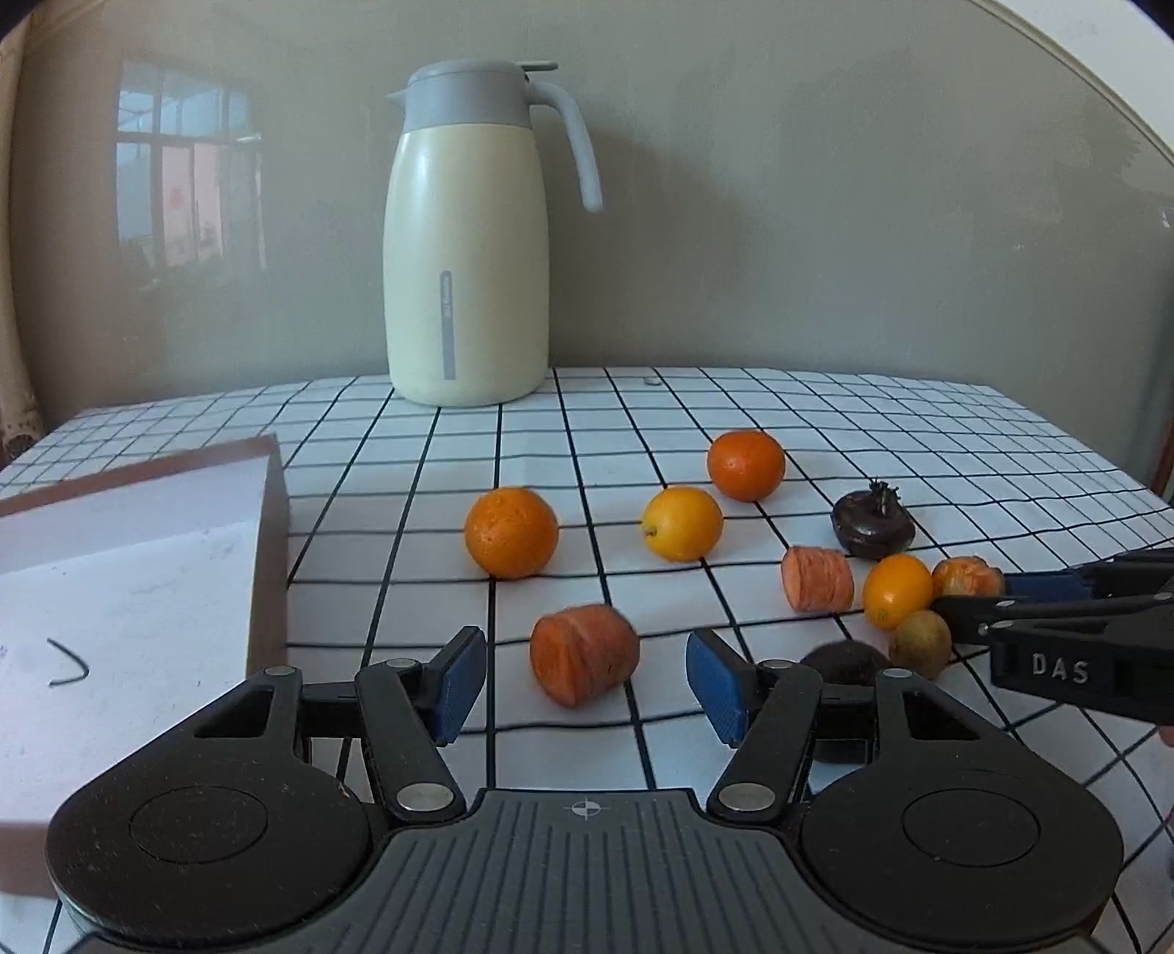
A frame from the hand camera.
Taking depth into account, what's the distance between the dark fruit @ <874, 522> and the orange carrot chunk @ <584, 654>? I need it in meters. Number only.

0.165

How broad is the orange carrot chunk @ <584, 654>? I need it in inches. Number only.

1.4

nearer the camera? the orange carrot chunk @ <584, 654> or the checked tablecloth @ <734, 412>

orange carrot chunk

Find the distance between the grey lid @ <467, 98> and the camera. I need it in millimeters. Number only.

306

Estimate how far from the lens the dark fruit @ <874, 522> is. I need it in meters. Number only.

0.244

